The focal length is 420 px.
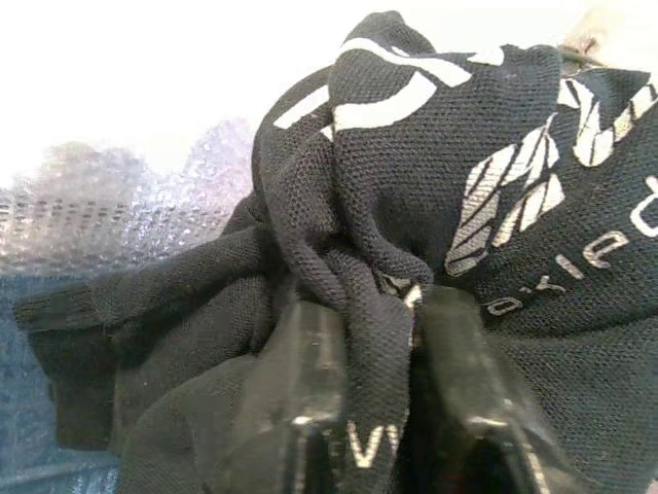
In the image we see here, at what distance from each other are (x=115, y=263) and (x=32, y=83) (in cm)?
12.5

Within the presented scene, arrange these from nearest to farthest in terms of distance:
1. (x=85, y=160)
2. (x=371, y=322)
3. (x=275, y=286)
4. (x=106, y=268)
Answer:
(x=371, y=322) → (x=275, y=286) → (x=85, y=160) → (x=106, y=268)

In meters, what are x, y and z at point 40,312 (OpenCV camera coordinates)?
(-0.155, 0.035, 0.218)

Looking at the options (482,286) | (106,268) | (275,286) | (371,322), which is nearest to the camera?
(371,322)

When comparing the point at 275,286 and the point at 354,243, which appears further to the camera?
the point at 275,286

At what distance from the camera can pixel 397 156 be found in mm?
72

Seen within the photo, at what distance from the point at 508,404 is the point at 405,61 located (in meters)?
0.060

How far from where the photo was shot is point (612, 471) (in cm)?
7.6

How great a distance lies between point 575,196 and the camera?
7.6 centimetres

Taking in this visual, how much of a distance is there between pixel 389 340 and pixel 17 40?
0.569 ft

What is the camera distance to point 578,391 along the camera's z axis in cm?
7.9

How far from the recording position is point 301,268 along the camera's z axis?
0.074 metres

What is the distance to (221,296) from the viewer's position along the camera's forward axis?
13.2 centimetres

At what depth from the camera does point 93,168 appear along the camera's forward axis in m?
0.202

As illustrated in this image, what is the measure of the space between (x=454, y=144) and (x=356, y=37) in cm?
3.2

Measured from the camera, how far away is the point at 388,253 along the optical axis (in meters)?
0.074

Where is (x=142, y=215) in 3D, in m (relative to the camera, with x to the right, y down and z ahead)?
(-0.110, -0.017, 0.240)

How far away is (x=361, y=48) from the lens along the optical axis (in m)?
0.078

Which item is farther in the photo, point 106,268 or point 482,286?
point 106,268

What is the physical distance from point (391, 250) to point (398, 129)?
0.070ft

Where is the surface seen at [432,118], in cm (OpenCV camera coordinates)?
(1.7, -2.2, 7.2)
